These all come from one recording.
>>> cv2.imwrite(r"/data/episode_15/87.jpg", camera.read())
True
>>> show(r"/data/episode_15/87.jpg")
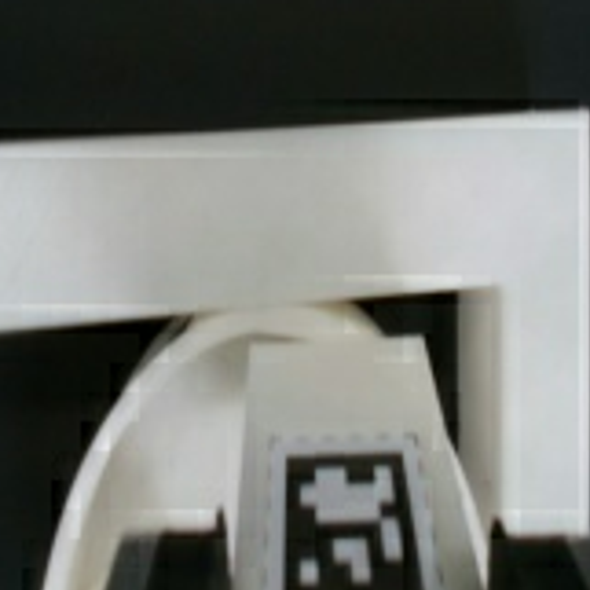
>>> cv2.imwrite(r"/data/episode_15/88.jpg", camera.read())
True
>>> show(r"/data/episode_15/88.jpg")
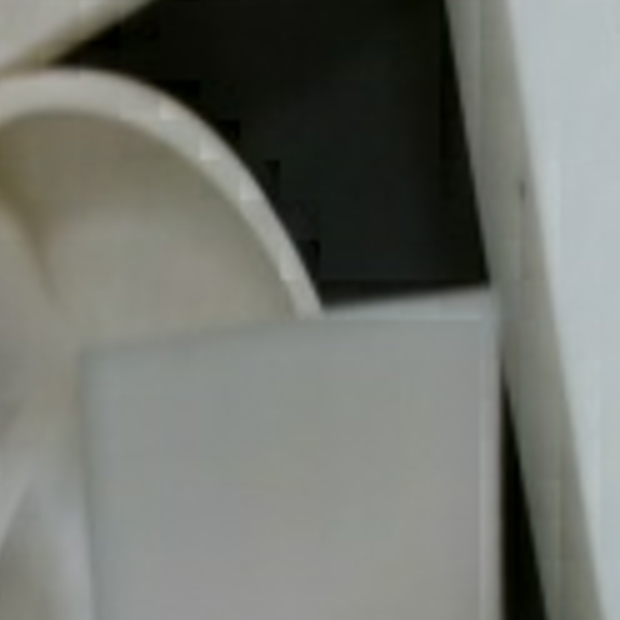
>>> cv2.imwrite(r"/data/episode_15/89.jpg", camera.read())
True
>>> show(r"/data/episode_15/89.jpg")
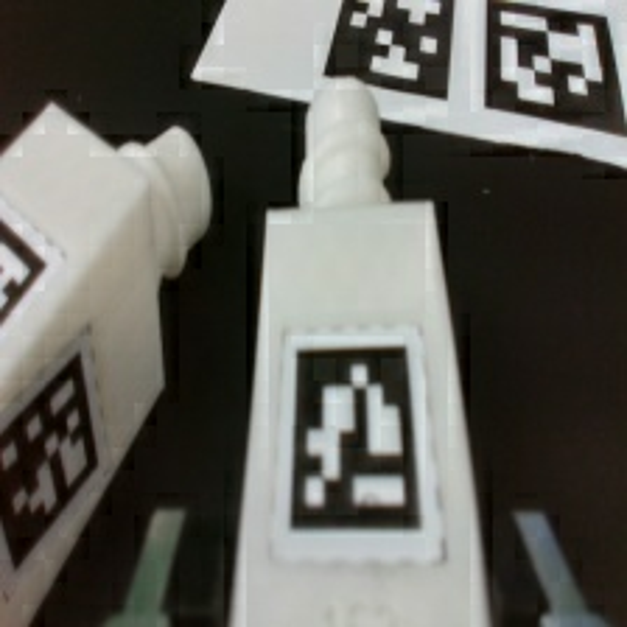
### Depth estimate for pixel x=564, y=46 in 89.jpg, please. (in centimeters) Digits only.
17.6

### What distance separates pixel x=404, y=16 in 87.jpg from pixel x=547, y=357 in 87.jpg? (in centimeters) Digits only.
6.0

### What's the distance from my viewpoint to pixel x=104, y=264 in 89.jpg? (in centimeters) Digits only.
9.4

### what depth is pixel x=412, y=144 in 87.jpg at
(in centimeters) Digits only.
12.2

